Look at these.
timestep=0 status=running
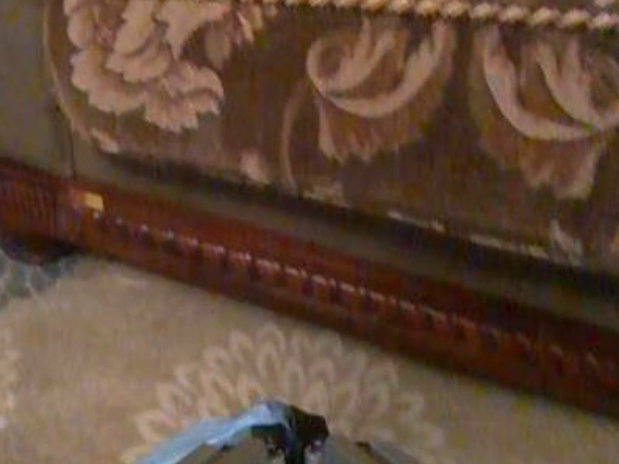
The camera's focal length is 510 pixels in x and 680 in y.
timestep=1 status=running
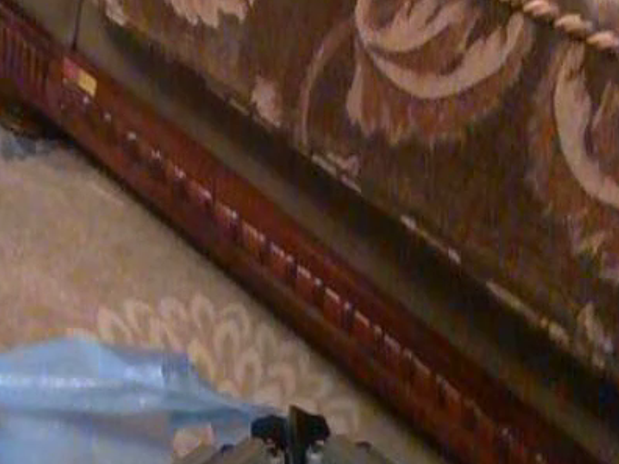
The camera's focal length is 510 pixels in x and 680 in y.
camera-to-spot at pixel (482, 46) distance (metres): 0.421
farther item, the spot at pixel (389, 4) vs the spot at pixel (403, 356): spot at pixel (403, 356)
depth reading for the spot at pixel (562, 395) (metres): 0.554
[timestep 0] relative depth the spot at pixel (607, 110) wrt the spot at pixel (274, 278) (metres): -0.238
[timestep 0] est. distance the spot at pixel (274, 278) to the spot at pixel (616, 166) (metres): 0.404
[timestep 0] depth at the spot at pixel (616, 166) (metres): 0.482
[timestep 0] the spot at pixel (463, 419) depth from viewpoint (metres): 0.713
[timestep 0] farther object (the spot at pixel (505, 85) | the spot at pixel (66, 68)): spot at pixel (66, 68)
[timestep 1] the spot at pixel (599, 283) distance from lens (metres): 0.421
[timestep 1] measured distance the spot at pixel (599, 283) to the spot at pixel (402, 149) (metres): 0.171
